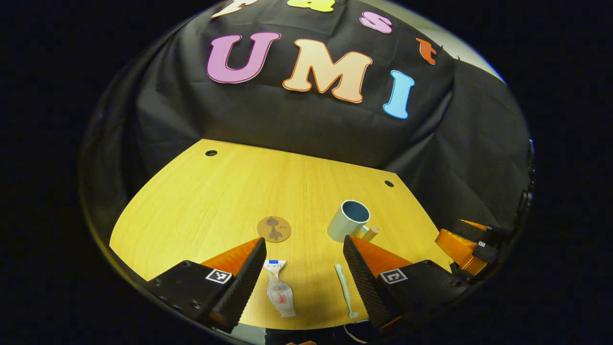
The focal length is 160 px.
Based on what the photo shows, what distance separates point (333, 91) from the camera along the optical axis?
534 millimetres

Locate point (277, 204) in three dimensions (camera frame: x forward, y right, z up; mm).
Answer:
(428, -84, -92)

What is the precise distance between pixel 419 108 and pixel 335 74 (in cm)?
46.9

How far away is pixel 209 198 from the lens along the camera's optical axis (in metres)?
0.37

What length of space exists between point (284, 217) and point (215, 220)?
18.1 centimetres

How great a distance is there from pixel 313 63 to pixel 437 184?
877 millimetres

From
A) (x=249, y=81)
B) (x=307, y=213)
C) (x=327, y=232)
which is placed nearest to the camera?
(x=327, y=232)

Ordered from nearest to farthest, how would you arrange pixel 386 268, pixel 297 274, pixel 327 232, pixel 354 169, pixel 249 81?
pixel 386 268 < pixel 297 274 < pixel 327 232 < pixel 249 81 < pixel 354 169

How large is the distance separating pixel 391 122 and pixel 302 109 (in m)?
0.43

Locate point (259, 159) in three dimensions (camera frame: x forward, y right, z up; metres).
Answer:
(0.611, -0.195, 0.077)

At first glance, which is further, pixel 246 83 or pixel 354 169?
pixel 354 169

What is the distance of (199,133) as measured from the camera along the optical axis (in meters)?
0.61

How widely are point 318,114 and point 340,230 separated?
51.9 centimetres

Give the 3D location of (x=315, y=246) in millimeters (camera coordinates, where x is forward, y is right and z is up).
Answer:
(332, 23, -191)

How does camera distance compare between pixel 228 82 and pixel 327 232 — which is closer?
pixel 327 232

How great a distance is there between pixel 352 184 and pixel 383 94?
0.49 meters

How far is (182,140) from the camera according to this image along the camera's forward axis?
22.64 inches

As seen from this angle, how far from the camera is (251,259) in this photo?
0.317ft

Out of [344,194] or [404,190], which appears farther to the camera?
[404,190]

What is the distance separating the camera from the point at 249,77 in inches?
18.45

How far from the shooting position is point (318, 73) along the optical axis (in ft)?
1.58

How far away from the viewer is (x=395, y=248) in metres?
0.35

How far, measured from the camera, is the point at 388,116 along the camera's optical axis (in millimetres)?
597
